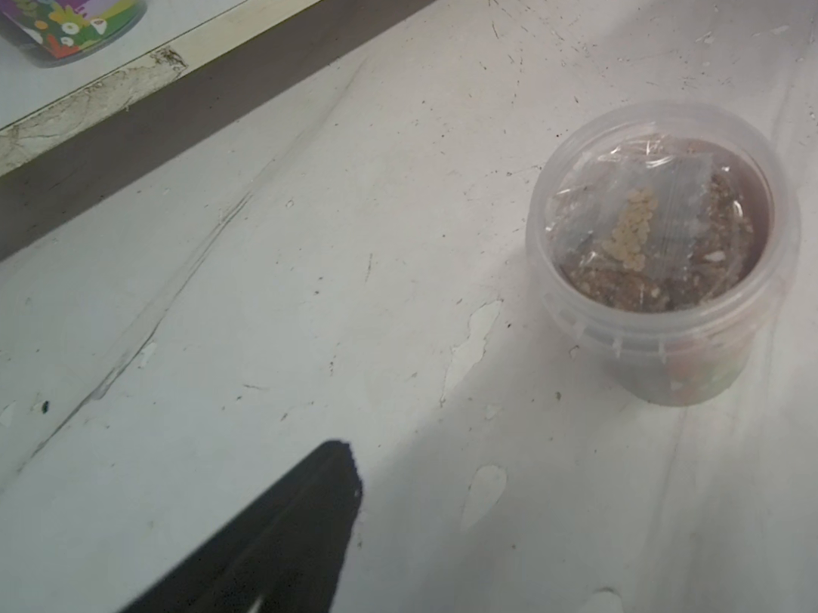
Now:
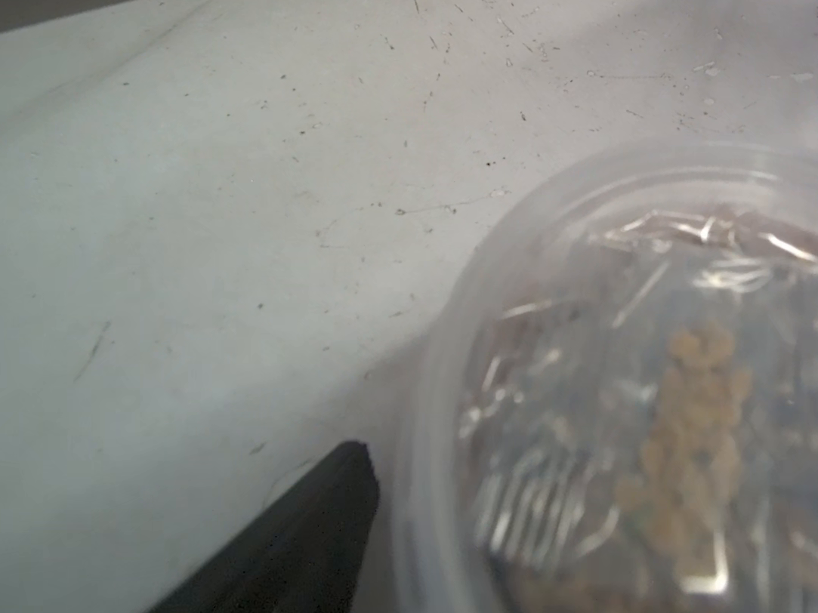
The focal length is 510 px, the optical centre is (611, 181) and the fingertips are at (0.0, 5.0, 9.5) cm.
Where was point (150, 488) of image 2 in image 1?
[415, 323]
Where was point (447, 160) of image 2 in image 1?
[531, 137]
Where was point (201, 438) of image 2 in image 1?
[431, 300]
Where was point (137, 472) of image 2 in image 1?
[406, 317]
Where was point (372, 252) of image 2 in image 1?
[497, 199]
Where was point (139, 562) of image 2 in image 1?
[419, 351]
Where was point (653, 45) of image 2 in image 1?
[665, 28]
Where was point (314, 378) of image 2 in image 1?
[479, 266]
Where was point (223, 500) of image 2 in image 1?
[449, 324]
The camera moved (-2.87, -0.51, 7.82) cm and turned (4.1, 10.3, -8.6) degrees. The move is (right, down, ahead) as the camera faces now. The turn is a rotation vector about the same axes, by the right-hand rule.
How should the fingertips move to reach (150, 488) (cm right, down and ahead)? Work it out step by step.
Match in image 1: (415, 323)
Lens distortion: small
With the camera's turn undone = (415, 323) rotated by (-4.1, -10.3, 8.6) degrees = (270, 337)
Shift in y = 337 − 488 = -151 px
Pixels from centre = 337 − 181 = 156 px
Depth = (focal length × move down − pixels from centre × move ahead) ÷ shift = (510 × (-0.51) − 156 × 7.82) ÷ (-151) = (-260.1 − 1219.92) ÷ (-151) = -1480.02 ÷ (-151) = 9.8 cm
Right of the camera ≈ -8.9 cm
Down from the camera ≈ 5.5 cm
Offset = (right, down, depth) − fingertips = (-8.9, 5.5, 9.8) − (0.0, 5.0, 9.5) = (-8.9, 0.5, 0.3) cm
Would the fingertips close on that exact spot? no
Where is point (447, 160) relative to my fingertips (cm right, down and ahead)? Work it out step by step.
Match in image 1: (531, 137)
Lens distortion: small
With the camera's turn undone = (531, 137) rotated by (-4.1, -10.3, 8.6) degrees = (439, 153)
Shift in x = 439 − 447 = -8 px, too small to triangulate
Estimated depth ≈ 15.9 cm
Right of the camera = (x − centre x) × depth ÷ focal length = (447 − 611) × 15.9 ÷ 510 = -5.1 cm
Down from the camera = (y − centre y) × depth ÷ focal length = (160 − 181) × 15.9 ÷ 510 = -0.7 cm
Offset = (right, down, depth) − fingertips = (-5.1, -0.7, 15.9) − (0.0, 5.0, 9.5) = (-5.1, -5.7, 6.4) cm
Would the fingertips close on that exact spot? no
